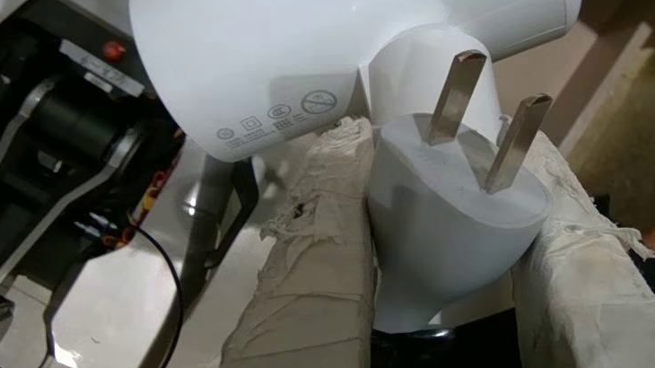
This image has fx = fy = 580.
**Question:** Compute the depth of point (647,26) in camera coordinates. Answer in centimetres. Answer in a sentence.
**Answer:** Along the camera's viewing axis, point (647,26) is 77.3 cm out.

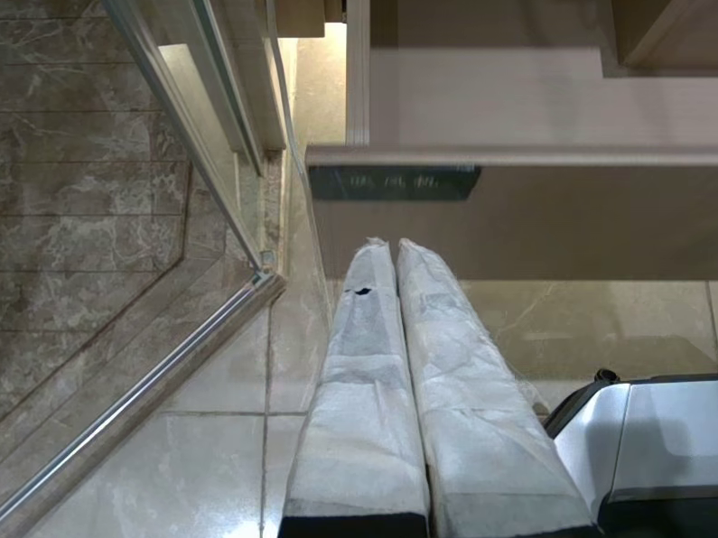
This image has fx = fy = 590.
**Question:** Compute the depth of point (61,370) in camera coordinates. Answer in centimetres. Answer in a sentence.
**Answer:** Along the camera's viewing axis, point (61,370) is 63.2 cm out.

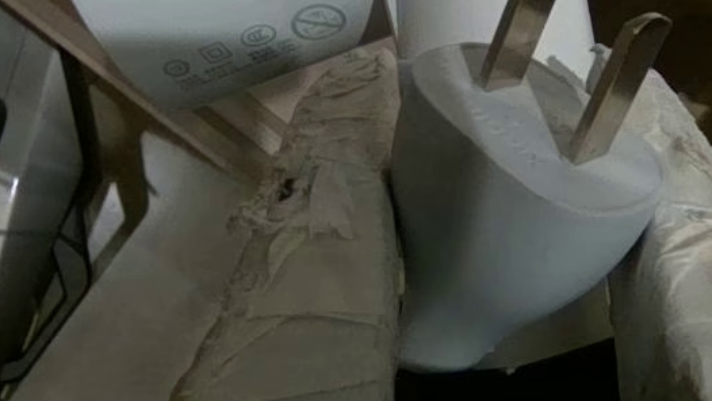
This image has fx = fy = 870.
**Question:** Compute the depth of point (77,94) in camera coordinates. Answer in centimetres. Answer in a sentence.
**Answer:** Along the camera's viewing axis, point (77,94) is 94.5 cm out.

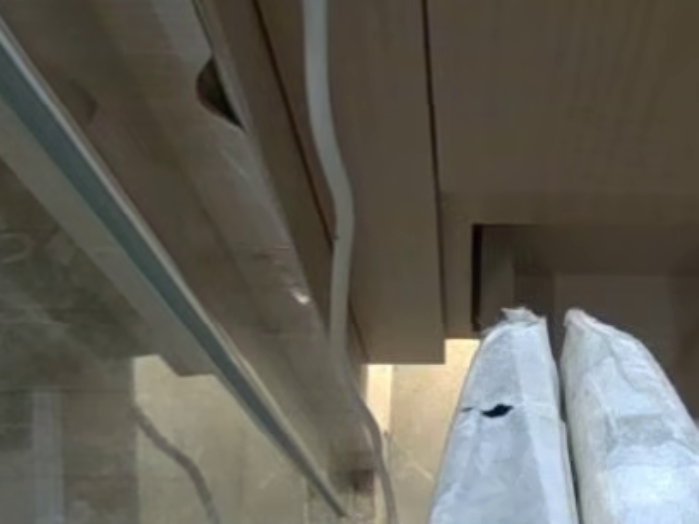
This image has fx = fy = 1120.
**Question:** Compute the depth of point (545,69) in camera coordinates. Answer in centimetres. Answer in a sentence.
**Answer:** Along the camera's viewing axis, point (545,69) is 39.7 cm out.

